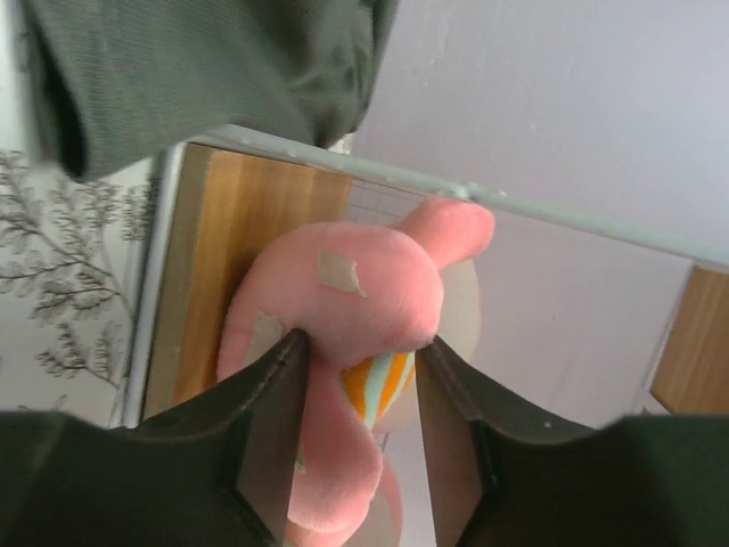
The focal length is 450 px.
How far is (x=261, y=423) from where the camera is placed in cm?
7.9

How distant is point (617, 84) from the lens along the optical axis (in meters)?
0.302

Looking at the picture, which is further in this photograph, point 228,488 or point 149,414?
point 149,414

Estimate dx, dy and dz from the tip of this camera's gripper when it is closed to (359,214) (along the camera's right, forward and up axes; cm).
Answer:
(-0.3, 18.2, 6.6)

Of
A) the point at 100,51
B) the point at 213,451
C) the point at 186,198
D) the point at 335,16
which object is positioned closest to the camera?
the point at 213,451

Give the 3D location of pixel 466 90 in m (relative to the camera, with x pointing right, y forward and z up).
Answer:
(0.072, 0.318, 0.134)

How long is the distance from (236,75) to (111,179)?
1.74 inches

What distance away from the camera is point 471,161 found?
0.327 metres

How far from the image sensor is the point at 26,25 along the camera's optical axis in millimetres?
77

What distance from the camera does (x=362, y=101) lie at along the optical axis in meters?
0.208

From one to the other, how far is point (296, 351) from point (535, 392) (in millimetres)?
309

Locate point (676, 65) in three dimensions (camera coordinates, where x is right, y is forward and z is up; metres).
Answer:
(0.207, 0.294, 0.141)

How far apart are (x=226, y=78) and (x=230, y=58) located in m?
0.012

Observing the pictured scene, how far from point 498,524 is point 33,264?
99 mm

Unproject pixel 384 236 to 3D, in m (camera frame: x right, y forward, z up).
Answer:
(0.006, 0.132, 0.012)

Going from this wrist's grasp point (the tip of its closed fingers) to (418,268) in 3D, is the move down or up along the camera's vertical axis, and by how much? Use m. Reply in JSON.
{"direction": "up", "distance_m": 0.022}

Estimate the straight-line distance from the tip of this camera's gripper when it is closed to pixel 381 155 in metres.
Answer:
0.216

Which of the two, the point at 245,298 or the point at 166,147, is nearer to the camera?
the point at 166,147

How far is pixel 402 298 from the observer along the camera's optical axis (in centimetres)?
12.3

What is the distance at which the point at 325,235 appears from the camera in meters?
0.141

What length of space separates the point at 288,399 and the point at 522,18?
31.3cm

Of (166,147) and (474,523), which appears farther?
(166,147)

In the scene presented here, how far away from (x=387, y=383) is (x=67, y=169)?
3.92 inches

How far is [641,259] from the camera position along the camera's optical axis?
12.89 inches

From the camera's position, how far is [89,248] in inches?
4.13

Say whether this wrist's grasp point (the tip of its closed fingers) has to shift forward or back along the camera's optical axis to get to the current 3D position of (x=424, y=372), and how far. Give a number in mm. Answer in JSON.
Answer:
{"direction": "back", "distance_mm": 33}

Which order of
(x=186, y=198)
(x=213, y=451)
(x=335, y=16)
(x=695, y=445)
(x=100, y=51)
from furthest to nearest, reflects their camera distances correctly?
1. (x=335, y=16)
2. (x=186, y=198)
3. (x=100, y=51)
4. (x=213, y=451)
5. (x=695, y=445)
